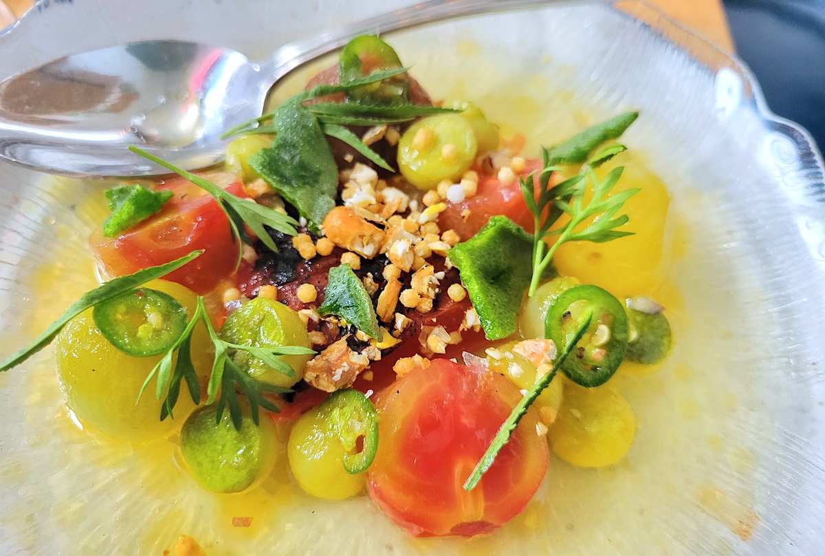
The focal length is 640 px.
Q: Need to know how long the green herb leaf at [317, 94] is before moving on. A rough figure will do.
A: 4 cm
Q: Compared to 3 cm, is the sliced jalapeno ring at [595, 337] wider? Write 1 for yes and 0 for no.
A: 0
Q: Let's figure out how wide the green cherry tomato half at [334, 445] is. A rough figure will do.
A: 2 cm
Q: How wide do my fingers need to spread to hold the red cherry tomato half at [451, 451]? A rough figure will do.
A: 3 cm
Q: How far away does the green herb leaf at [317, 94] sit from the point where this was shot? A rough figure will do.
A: 13 cm
